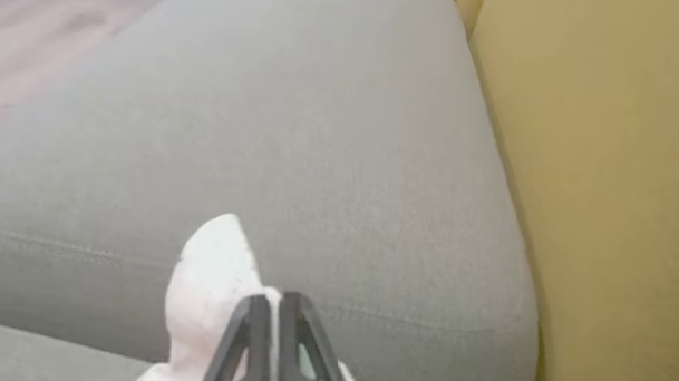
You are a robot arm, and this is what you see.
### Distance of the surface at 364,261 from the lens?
44.5 cm

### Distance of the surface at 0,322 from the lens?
41.4 cm

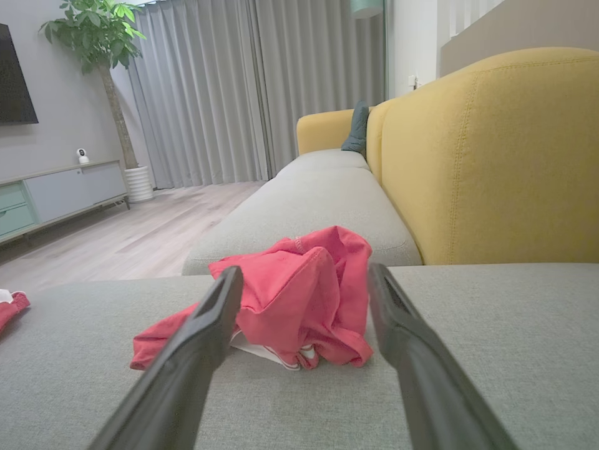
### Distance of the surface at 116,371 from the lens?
29.8 cm

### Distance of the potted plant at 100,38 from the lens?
285.7 cm

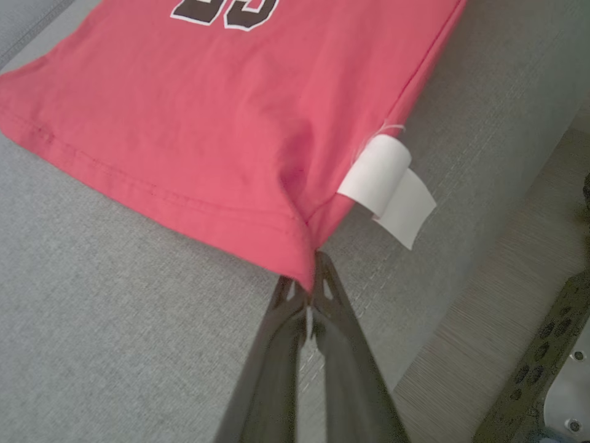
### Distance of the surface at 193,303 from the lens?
15.6 cm

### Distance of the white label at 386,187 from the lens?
11.4 cm

